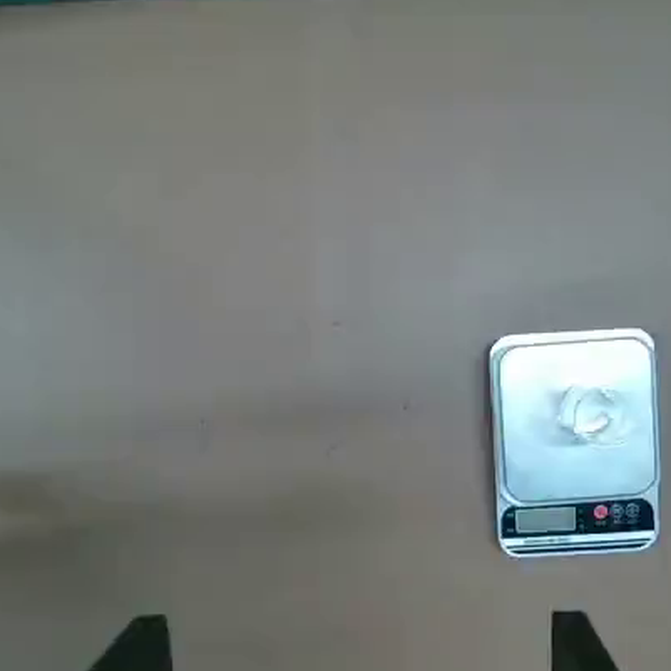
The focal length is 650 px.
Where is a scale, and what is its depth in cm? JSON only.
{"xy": [576, 440], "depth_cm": 56.8}
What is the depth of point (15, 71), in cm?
58.5
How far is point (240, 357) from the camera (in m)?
0.601
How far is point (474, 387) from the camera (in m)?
0.599
